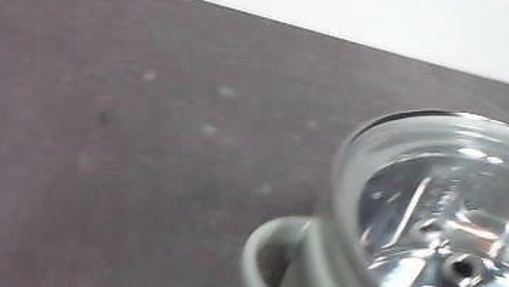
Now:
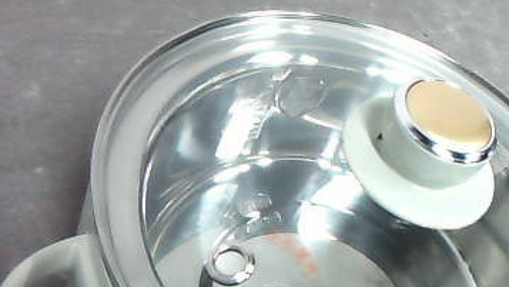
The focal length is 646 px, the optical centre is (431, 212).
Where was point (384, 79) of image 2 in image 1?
out of view
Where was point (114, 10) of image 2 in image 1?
[334, 149]
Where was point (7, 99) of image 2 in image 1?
[248, 190]
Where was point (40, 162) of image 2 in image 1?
hidden
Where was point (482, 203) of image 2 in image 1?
out of view
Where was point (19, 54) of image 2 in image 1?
[262, 165]
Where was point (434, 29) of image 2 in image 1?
out of view
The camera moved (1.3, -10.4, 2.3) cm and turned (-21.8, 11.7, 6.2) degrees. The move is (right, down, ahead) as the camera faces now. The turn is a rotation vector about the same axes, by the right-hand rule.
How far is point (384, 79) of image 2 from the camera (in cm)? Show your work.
Same point in image 1: out of view, so can't triangulate
Estimated depth ≈ 36.2 cm
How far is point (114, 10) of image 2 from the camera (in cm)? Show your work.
Same point in image 1: (334, 149)
Lens distortion: small
Corrected for the turn = (334, 149) rotated by (21.8, -11.7, -6.2) degrees = (148, -114)
Parallax in y = -114 - 10 = -124 px
Pixels from centre = -114 - 212 = -326 px
Depth = (focal length × move down - pixels from centre × move ahead) / parallax = (646 × (-10.4) - (-326) × 2.3) / (-124) = (-6718.4 - (-749.8)) / (-124) = -5968.6 / (-124) = 48.1 cm
